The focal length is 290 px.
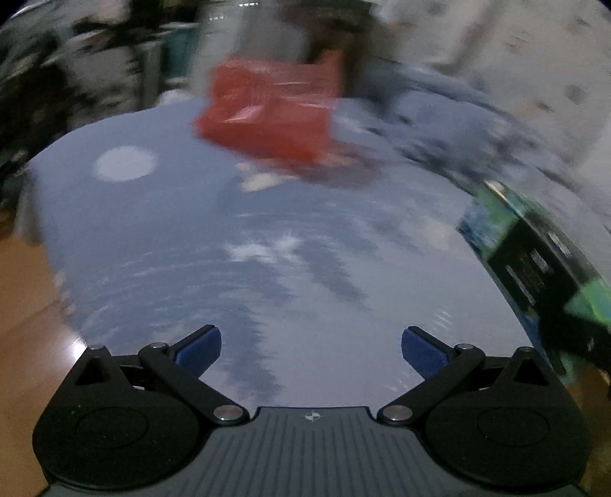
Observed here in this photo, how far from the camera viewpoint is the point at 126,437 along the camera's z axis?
1.66 inches

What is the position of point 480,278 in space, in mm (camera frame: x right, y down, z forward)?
(268, 26, 408)

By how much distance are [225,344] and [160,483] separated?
187 millimetres

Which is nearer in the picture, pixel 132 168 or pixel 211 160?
pixel 132 168

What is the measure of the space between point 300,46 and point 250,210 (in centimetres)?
90.5

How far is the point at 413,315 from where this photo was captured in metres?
0.300

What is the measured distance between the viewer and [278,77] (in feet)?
1.264

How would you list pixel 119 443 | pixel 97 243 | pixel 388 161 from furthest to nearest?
pixel 388 161, pixel 97 243, pixel 119 443

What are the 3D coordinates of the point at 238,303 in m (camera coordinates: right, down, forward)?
(-0.067, 0.036, 0.242)

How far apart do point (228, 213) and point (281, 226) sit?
0.203ft

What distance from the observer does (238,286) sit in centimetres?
25.4

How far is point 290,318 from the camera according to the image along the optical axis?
0.821 feet

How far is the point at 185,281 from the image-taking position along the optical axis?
237 millimetres

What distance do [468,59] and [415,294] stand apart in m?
1.215

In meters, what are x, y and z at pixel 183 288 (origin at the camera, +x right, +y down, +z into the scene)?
(-0.115, 0.023, 0.232)

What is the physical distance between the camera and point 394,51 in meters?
1.051

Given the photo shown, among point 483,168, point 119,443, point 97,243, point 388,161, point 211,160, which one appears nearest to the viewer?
point 119,443

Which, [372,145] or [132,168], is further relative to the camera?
[372,145]

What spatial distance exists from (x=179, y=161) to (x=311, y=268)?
236 mm

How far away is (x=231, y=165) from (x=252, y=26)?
27.13 inches

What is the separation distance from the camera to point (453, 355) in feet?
0.313

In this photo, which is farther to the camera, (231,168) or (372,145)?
(372,145)

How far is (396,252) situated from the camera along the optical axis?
0.366 meters
